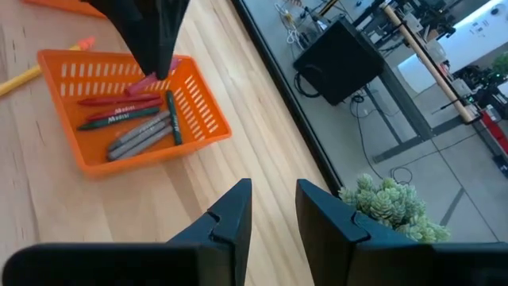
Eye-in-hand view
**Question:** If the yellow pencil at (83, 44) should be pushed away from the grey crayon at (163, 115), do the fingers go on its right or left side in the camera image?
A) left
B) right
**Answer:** B)

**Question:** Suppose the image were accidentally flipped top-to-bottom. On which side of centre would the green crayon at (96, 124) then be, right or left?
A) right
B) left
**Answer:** B)

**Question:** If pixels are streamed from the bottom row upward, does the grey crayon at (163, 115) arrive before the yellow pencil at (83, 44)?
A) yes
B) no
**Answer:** A)

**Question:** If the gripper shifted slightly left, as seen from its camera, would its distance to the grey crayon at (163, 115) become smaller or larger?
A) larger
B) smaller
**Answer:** B)

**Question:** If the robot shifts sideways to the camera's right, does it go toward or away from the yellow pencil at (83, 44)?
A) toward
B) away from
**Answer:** B)

